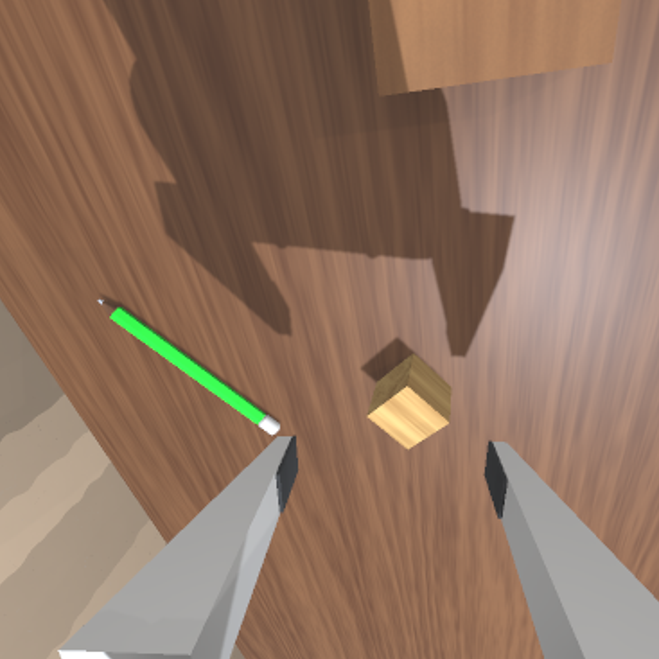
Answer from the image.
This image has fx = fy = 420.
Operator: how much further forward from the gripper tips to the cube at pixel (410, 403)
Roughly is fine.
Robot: 0.03 m
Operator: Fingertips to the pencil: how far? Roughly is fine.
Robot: 0.13 m
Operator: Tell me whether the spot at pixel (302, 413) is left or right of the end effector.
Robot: Left
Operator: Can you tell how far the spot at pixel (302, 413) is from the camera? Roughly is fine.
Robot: 0.24 m
